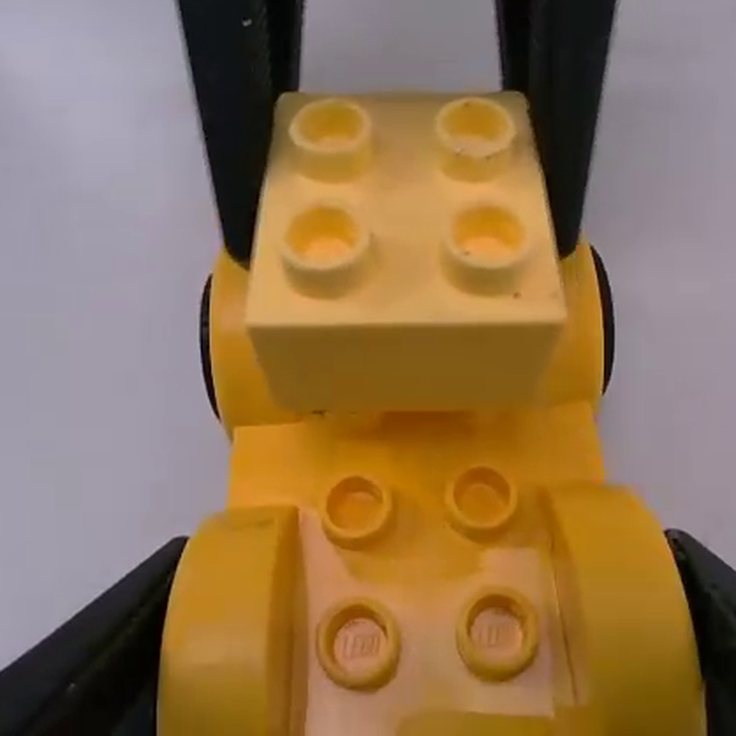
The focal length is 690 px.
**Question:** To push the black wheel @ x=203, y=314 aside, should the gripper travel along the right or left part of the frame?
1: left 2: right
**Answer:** 1

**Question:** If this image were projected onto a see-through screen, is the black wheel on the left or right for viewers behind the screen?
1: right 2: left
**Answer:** 1

